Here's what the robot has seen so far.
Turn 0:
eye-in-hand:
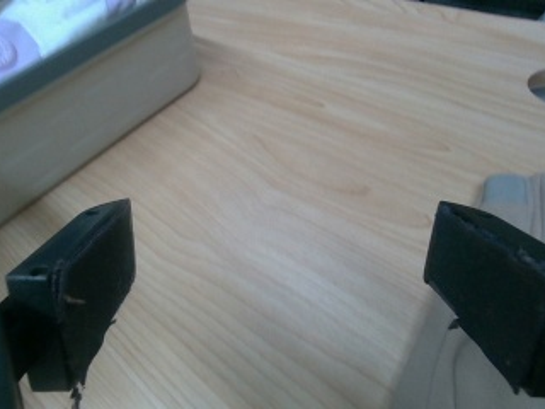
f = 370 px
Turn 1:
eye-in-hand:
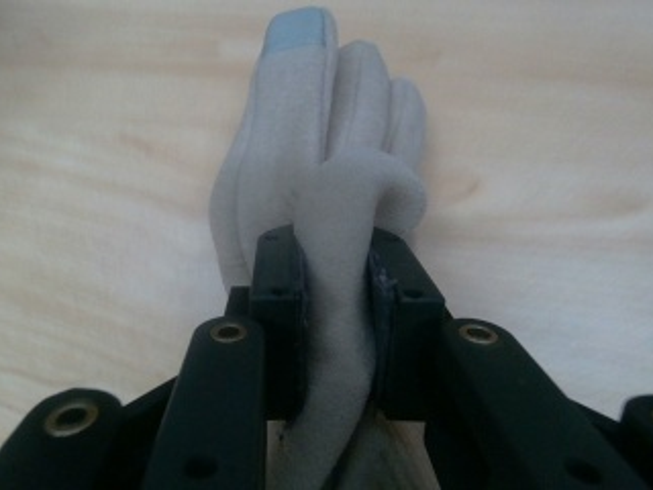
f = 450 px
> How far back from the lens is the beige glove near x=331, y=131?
Somewhere near 108 mm.
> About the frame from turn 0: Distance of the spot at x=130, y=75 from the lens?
The camera is 275 mm from the spot at x=130, y=75.
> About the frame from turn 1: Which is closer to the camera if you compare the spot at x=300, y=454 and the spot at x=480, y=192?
The spot at x=300, y=454.
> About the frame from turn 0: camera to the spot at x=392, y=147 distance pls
266 mm or so.
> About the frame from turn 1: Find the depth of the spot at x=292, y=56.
About 123 mm.
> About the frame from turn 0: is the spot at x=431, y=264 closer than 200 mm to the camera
Yes
